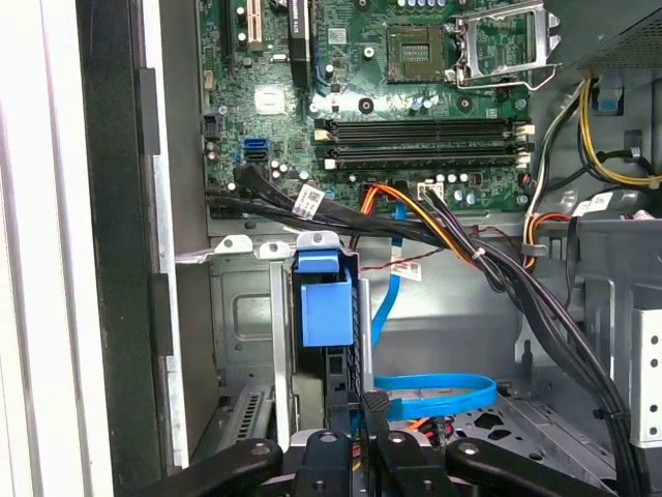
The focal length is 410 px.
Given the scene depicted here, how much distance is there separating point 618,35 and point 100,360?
0.31m

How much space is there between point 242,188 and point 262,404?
6.06 inches

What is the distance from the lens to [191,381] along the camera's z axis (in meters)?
0.24

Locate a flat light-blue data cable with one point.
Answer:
(445, 404)

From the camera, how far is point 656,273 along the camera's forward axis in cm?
20.4

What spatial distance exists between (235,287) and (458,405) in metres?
0.20

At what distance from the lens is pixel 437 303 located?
1.101ft

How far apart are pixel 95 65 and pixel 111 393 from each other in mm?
119

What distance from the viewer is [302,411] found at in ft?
0.58

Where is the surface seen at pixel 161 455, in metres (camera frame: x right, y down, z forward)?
(-0.064, 0.077, 0.156)

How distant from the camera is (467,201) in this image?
1.003 ft

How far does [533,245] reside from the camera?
29.1 centimetres

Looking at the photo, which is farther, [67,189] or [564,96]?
[564,96]

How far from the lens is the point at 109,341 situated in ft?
0.49

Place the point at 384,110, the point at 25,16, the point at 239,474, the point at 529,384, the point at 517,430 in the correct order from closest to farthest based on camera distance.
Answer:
the point at 239,474 → the point at 25,16 → the point at 517,430 → the point at 384,110 → the point at 529,384

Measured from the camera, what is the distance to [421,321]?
33.6 cm

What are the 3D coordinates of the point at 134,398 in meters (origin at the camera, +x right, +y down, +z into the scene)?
(-0.072, 0.054, 0.152)

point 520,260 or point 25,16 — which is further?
point 520,260

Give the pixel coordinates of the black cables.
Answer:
(306, 199)
